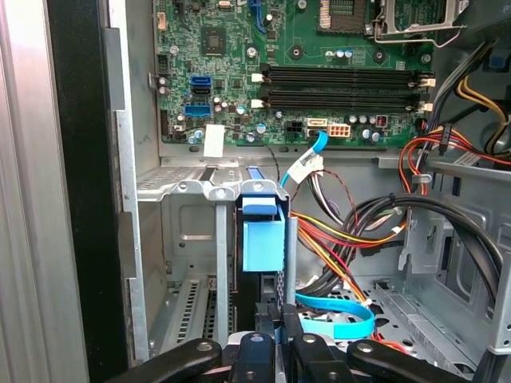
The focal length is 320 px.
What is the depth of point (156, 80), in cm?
26.5
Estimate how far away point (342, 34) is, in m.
0.27
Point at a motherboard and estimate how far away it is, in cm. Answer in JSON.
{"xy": [275, 71], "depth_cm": 27.0}
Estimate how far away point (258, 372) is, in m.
0.09
